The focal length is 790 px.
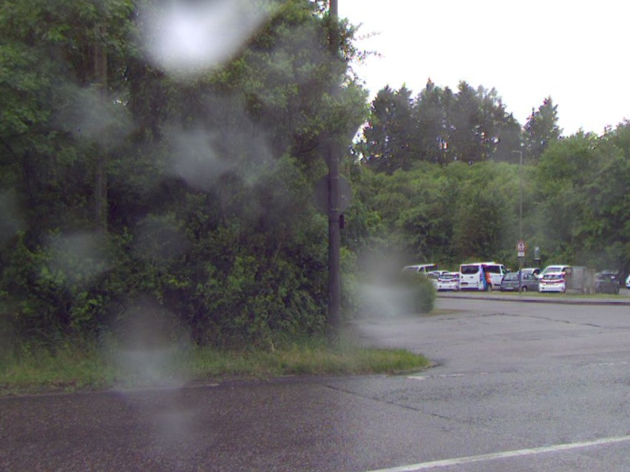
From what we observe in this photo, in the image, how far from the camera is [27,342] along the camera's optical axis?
9.92m

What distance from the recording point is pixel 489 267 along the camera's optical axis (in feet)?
175

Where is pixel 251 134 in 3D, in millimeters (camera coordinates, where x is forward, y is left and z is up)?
(11511, 923, 1414)

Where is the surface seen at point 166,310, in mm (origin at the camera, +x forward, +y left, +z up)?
(11244, 2124, -1036)

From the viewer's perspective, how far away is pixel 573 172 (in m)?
77.0

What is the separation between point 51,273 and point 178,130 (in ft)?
9.25

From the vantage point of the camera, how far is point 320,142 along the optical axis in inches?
436

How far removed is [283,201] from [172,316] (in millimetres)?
2260

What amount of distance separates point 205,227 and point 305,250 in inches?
75.9

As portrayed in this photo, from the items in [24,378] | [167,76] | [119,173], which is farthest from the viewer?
[119,173]

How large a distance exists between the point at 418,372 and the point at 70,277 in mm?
4869

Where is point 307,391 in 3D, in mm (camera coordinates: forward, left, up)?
(11183, 112, -2131)

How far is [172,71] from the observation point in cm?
998

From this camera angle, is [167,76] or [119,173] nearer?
[167,76]

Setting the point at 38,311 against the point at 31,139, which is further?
the point at 38,311

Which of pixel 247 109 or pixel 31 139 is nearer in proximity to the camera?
pixel 31 139

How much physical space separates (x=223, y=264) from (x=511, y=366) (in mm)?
4358

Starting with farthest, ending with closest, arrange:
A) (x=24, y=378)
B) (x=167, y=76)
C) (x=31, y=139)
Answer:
(x=167, y=76) → (x=31, y=139) → (x=24, y=378)

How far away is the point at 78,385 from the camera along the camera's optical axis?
870 cm

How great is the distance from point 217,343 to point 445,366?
3329 mm

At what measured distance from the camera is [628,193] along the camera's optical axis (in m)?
63.3

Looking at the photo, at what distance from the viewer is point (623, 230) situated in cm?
6484

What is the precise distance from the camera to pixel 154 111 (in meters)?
13.3
